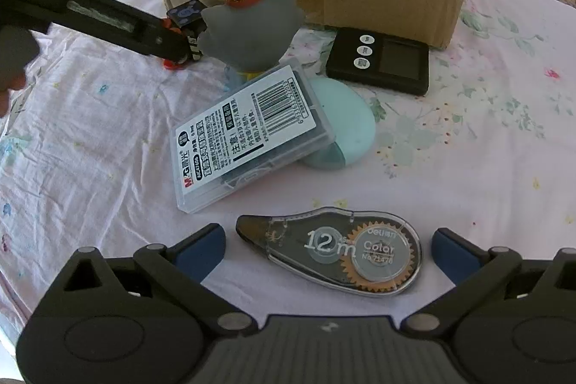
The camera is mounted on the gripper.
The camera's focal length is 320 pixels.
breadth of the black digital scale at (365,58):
0.068 m
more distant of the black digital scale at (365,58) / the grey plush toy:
the black digital scale
